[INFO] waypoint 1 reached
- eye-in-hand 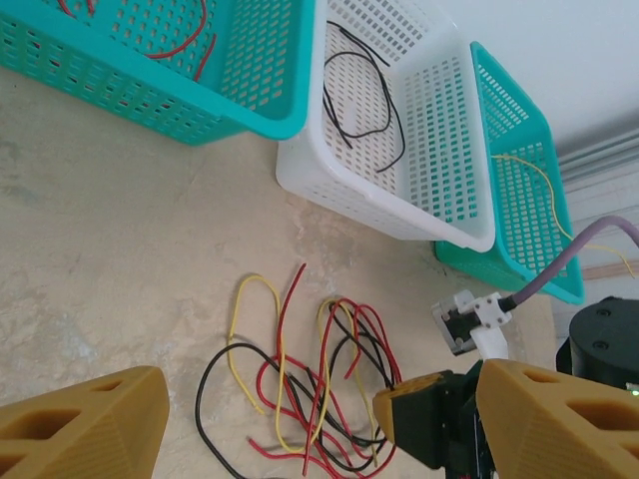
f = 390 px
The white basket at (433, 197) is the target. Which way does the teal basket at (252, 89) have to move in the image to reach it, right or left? Right
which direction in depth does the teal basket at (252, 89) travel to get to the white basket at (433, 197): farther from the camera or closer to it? Farther
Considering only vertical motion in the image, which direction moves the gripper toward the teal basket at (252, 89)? Up
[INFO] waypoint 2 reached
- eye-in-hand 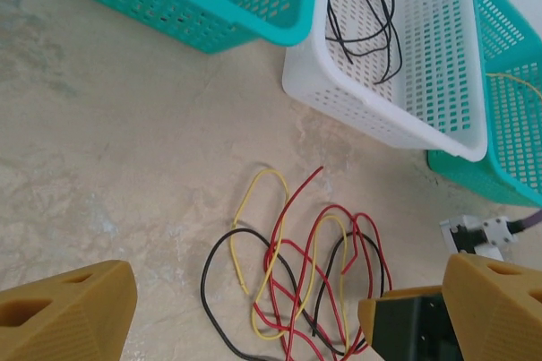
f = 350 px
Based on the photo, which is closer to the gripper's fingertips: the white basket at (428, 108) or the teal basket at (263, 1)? The teal basket
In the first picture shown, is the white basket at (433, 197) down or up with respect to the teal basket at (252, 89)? Down
